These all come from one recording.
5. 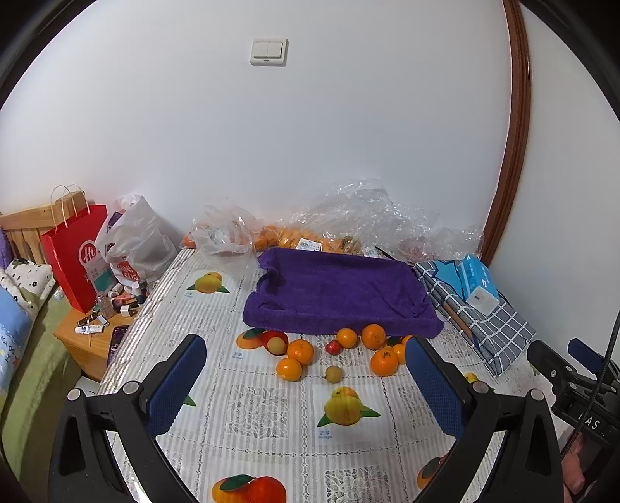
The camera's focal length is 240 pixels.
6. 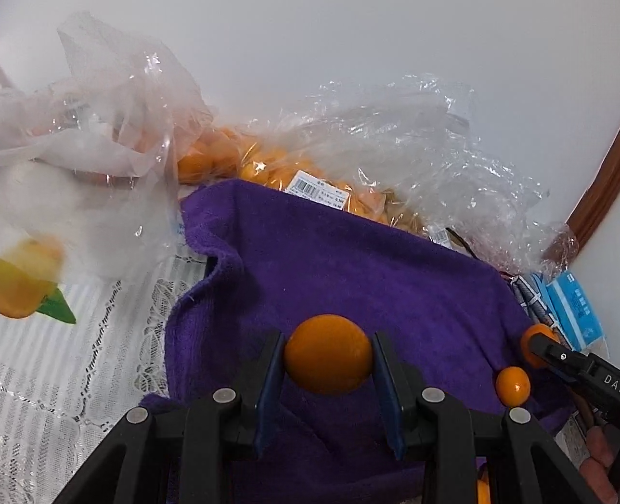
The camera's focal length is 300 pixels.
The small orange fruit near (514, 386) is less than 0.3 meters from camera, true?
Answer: yes
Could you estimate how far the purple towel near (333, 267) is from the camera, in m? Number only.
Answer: 0.240
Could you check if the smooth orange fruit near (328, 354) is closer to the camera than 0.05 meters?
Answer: no
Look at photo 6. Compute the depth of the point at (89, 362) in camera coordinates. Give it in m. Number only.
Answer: 0.108
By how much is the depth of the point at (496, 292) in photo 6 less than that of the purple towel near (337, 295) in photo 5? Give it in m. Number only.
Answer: 0.177
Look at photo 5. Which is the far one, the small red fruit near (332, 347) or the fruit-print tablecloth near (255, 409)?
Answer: small red fruit
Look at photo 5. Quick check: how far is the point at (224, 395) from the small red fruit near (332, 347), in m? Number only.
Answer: 0.177
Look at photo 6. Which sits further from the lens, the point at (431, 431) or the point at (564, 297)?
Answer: point at (564, 297)
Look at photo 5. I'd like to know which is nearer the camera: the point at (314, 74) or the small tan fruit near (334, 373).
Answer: small tan fruit near (334, 373)
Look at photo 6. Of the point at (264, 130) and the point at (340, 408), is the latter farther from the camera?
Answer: no
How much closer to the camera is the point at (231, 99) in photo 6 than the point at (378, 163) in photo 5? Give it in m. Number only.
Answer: 0.276
